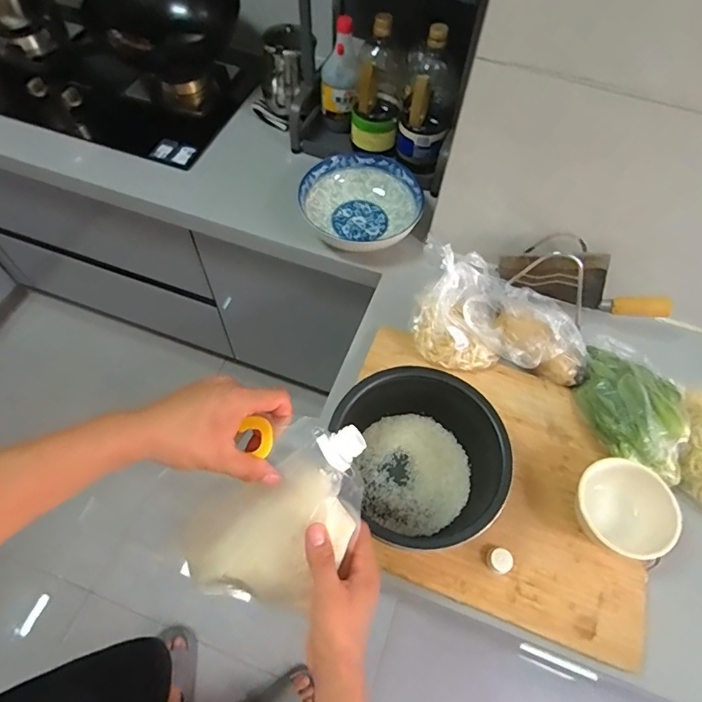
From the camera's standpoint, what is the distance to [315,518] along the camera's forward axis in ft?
1.454

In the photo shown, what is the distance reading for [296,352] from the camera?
5.154 feet

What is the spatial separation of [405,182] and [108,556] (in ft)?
4.211

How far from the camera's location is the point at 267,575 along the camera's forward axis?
1.513 feet

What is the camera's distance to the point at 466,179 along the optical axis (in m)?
0.804

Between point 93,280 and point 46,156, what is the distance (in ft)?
1.568

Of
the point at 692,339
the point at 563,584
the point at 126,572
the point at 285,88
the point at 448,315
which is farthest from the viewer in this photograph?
the point at 126,572

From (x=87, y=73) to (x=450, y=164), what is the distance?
0.842m

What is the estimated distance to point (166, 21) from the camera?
111.2cm

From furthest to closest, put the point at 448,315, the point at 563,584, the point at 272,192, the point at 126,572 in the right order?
the point at 126,572 → the point at 272,192 → the point at 448,315 → the point at 563,584

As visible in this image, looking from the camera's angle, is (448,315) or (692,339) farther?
(692,339)

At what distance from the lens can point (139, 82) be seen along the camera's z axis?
1.133 metres

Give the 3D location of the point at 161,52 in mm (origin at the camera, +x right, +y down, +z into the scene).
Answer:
(-410, -646, 1038)

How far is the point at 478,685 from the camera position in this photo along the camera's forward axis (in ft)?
4.183

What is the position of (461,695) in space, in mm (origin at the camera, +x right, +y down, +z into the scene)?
(291, 911, 1270)

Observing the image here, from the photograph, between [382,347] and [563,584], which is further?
[382,347]

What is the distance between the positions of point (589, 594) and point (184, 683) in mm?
1051

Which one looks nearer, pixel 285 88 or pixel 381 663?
pixel 285 88

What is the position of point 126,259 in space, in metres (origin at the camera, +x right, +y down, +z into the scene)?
(-0.825, -0.337, 1.760)

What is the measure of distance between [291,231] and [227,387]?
2.939 feet

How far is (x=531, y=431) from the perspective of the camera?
28.78 inches

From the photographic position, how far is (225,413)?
0.410m

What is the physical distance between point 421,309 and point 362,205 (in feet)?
1.092
